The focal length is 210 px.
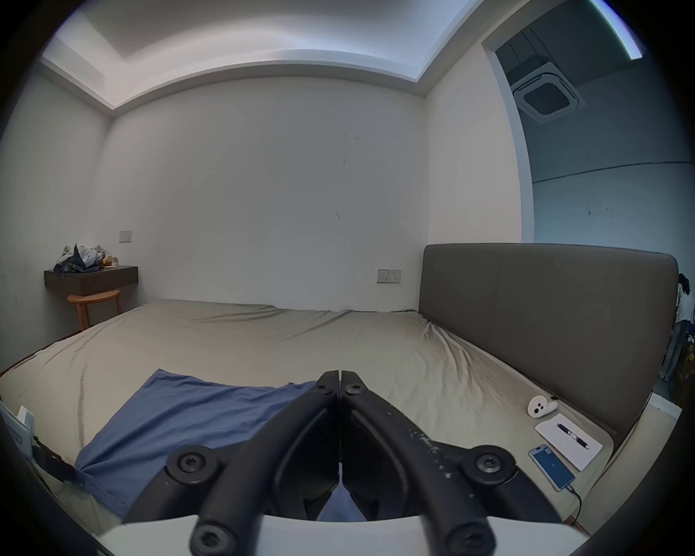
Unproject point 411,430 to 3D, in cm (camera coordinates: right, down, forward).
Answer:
(2.2, 5.0, 5.7)

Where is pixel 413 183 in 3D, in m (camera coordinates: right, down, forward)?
(0.496, -0.707, 1.457)

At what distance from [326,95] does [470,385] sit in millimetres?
1984

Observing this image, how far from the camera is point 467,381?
61.9 centimetres

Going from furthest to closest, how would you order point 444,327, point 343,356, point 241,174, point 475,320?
point 241,174
point 444,327
point 475,320
point 343,356

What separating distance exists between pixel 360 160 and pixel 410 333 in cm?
118.7

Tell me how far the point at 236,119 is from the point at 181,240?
3.243 feet

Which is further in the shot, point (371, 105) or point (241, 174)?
point (371, 105)

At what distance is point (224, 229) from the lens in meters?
1.280

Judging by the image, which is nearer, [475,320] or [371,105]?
[475,320]

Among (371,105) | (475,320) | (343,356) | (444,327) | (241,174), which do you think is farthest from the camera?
(371,105)

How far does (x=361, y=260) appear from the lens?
1464 millimetres

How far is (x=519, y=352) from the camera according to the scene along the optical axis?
2.037 ft

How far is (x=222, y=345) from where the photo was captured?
76.3 centimetres

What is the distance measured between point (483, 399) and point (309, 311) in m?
1.109

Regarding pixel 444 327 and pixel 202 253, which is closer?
pixel 444 327

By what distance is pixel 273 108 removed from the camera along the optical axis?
1.217 meters

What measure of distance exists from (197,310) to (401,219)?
1500 millimetres

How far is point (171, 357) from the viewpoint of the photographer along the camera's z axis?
57.6cm

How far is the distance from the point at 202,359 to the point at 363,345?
2.181ft

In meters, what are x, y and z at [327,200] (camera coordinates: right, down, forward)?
(-0.132, -0.519, 1.377)

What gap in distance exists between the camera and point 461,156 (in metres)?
1.075

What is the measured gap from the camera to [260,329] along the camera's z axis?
988 millimetres
